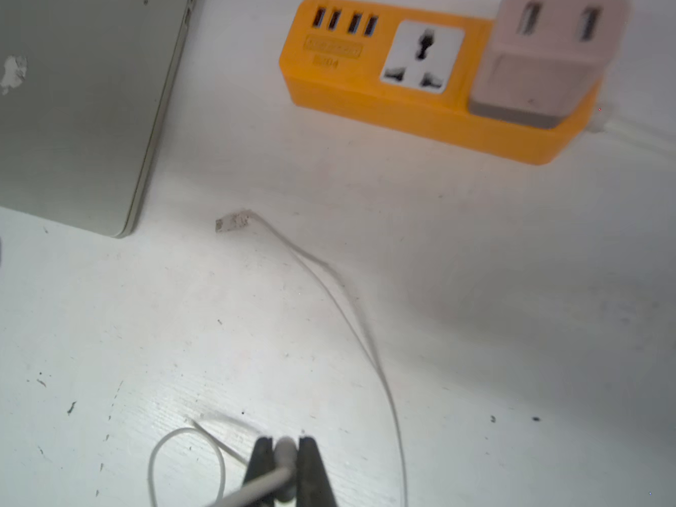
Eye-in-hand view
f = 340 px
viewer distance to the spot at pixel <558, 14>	14.1 cm.
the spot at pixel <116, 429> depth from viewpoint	20.8 cm.
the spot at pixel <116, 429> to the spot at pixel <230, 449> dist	8.5 cm.
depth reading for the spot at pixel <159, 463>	20.3 cm.
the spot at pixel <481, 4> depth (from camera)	22.6 cm.
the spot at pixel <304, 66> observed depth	19.9 cm.
